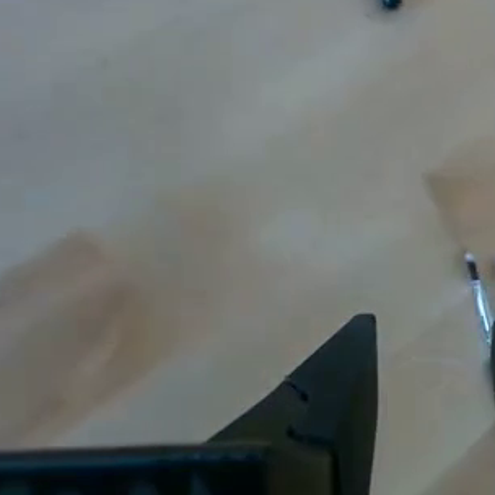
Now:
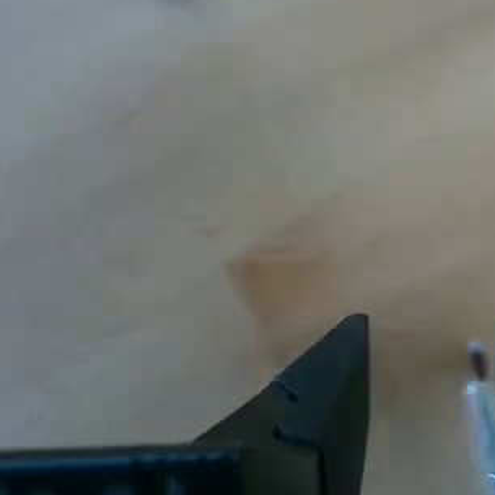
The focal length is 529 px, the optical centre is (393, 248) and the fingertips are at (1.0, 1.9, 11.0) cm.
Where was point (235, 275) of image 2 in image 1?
[426, 182]
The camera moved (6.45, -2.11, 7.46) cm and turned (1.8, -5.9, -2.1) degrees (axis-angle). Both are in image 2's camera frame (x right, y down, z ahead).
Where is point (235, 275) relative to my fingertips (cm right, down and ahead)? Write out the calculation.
Same point in image 1: (426, 182)
Lens distortion: small
With the camera's turn undone = (426, 182) rotated by (-1.8, 5.9, 2.1) degrees = (483, 200)
Disparity in x = 483 - 235 = 248 px
Pixels from centre = 483 - 393 = 90 px
Depth = (focal length * move right - pixels from centre * move ahead) / disparity = (529 * 6.45 - 90 * 7.46) / 248 = (3412.05 - 671.4) / 248 = 2740.65 / 248 = 11.1 cm
Right of the camera = (x - centre x) * depth / focal length = (235 - 393) * 11.1 / 529 = -3.3 cm
Down from the camera = (y - centre y) * depth / focal length = (275 - 248) * 11.1 / 529 = 0.6 cm
Offset = (right, down, depth) - fingertips = (-3.3, 0.6, 11.1) - (1.0, 1.9, 11.0) = (-4.3, -1.3, 0.1) cm
Between the fingers? maybe
